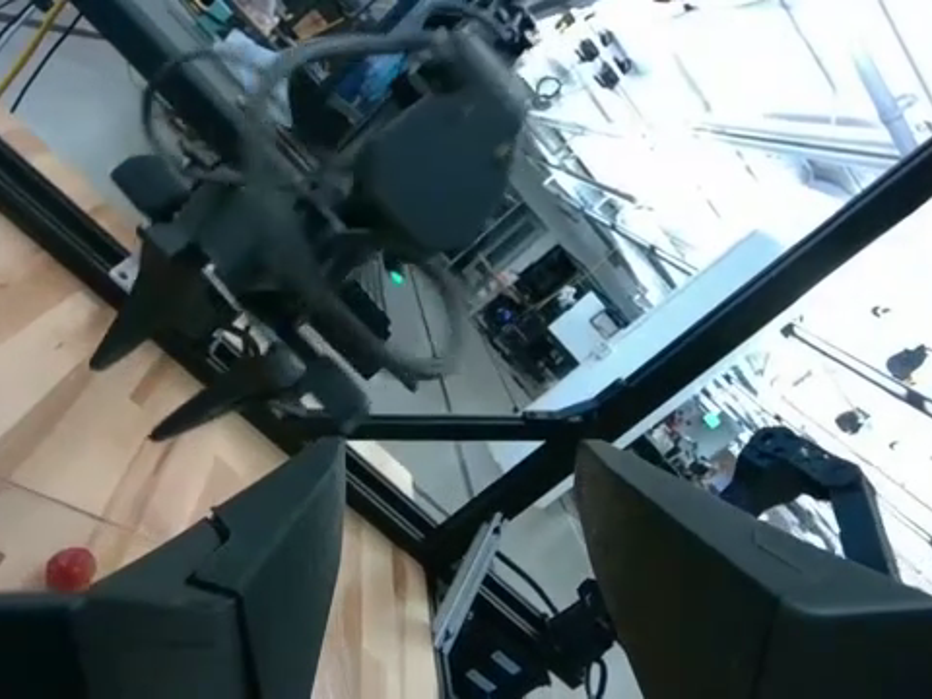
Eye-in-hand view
For the red fruit seen at x=70, y=565, give the up-or-down offset from the gripper's boresight in the wrist image.
Down by 16.4cm
How far must the jaws travel forward to reach the level of the red fruit seen at x=70, y=565?
17.7cm
Could you work out how far sideways the hand must move to line up with the red fruit seen at x=70, y=565?
Left by 18.9cm
